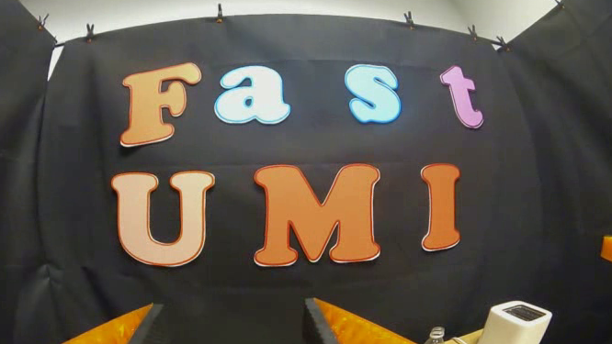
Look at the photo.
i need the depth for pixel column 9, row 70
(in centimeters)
50.4 centimeters
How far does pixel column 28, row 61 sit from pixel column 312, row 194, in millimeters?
1098 millimeters
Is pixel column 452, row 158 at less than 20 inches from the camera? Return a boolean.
False
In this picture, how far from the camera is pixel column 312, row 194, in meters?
0.793 meters
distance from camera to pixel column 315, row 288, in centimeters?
74.8 centimeters
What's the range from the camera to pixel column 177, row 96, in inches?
33.0 inches
